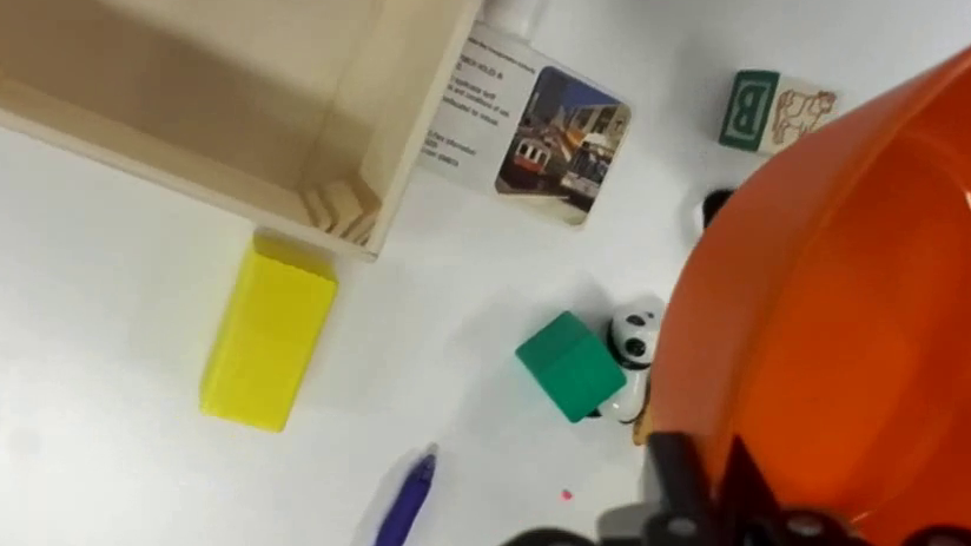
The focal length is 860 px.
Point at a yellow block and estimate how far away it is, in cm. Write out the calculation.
Pixel: (283, 288)
Endpoints: (224, 319), (312, 349)
Apparent size = sqrt((312 - 224)**2 + (349 - 319)**2) = 93 px
True size ~ 3.0 cm
Distance = focal length * true size / apparent size = 860 * 3.0 / 93 = 27.7 cm
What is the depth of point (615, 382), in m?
0.347
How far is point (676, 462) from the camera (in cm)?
15.3
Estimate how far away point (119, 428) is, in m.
0.322
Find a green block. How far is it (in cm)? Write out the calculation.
Pixel: (566, 359)
Endpoints: (543, 329), (602, 403)
Apparent size = sqrt((602 - 543)**2 + (403 - 329)**2) = 95 px
True size ~ 3.9 cm
Distance = focal length * true size / apparent size = 860 * 3.9 / 95 = 35.3 cm
